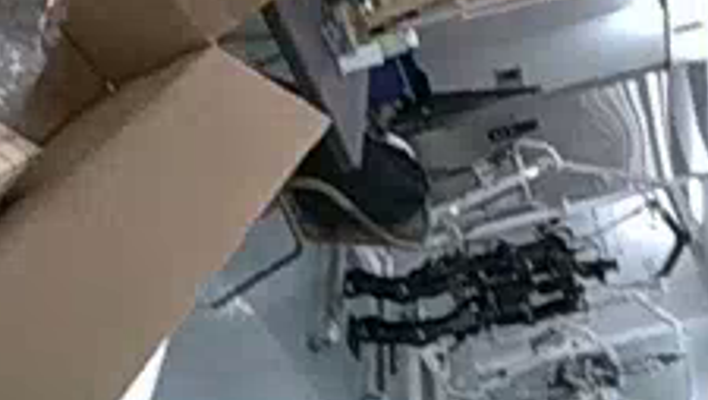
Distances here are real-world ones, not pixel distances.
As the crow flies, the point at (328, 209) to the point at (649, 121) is 4.51 meters.
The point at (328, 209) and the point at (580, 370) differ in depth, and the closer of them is the point at (328, 209).
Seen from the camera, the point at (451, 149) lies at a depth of 5.24 meters.
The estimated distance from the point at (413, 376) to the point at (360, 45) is 2.85 meters.
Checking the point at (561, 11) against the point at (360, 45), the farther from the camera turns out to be the point at (561, 11).
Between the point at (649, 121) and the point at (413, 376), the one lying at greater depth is the point at (649, 121).
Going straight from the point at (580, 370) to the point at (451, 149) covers 1.97 meters.
